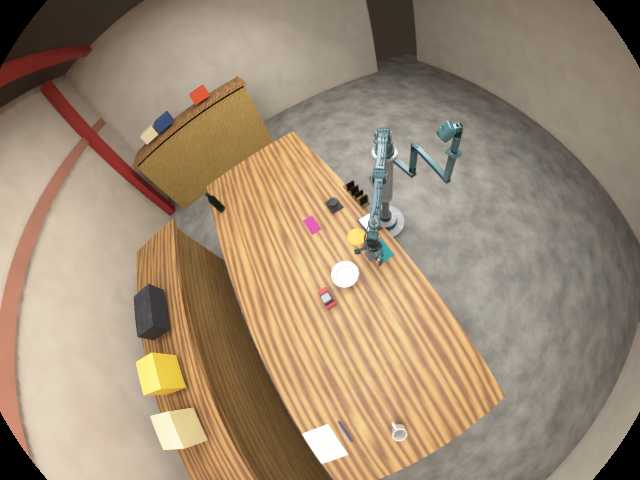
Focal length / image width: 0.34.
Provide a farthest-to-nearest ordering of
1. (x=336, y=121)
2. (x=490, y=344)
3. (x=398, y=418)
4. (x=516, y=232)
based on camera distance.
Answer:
1. (x=336, y=121)
2. (x=516, y=232)
3. (x=490, y=344)
4. (x=398, y=418)

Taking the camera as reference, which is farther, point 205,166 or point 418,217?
point 205,166

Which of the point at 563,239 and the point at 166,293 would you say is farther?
the point at 563,239

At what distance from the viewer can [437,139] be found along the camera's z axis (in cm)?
243.5

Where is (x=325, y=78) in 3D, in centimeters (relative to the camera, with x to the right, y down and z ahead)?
(10.7, -315.2, 346.8)

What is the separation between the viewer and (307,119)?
328.6cm

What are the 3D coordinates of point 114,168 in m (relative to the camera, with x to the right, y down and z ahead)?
(-2.879, -1.002, 1.984)

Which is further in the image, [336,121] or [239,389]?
[336,121]

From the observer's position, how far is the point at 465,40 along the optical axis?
2312 mm

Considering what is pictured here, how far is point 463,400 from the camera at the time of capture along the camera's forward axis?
0.714 m

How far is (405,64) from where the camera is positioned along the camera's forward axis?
3751mm

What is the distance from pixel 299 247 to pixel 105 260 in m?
1.994

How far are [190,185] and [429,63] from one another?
5.765m

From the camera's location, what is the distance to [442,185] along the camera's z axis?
211.7cm

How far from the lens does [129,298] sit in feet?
5.014

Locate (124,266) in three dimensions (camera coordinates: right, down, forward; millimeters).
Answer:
(-2072, 281, 1656)

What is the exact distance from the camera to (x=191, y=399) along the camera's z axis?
0.905 meters

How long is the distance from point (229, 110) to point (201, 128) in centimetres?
43.5

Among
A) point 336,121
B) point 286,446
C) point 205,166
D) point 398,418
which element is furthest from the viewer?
point 336,121

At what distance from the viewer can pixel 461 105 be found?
267.9 centimetres

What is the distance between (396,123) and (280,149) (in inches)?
76.13

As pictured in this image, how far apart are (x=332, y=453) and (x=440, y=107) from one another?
168.20 inches

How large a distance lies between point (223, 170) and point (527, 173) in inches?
170.80
